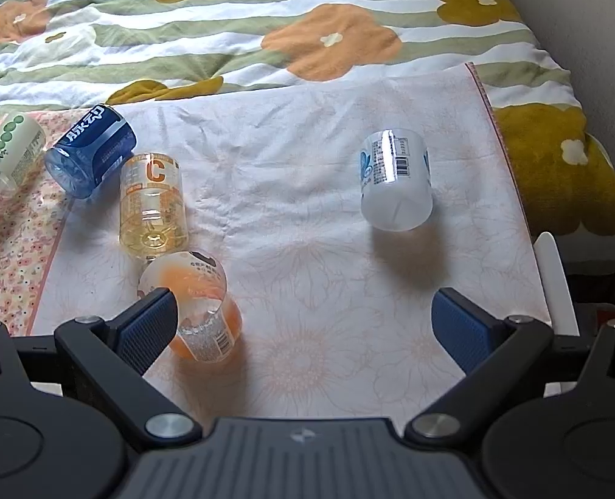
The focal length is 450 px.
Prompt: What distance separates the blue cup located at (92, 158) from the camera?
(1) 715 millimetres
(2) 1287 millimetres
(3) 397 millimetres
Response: (3)

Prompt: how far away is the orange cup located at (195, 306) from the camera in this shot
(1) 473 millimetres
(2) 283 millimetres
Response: (2)

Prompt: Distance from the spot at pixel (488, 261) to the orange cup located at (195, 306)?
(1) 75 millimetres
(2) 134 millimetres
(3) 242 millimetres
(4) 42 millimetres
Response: (3)

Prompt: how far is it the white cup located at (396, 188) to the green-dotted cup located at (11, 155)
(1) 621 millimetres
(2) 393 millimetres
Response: (2)

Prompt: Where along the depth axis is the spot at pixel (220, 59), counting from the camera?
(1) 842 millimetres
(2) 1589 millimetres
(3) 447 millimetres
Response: (1)

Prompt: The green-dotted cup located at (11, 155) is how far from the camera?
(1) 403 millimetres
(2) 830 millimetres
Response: (1)

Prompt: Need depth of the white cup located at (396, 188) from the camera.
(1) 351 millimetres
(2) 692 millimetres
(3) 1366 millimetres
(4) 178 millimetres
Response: (1)

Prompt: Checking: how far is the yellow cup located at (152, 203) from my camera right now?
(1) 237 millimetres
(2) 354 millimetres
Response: (2)

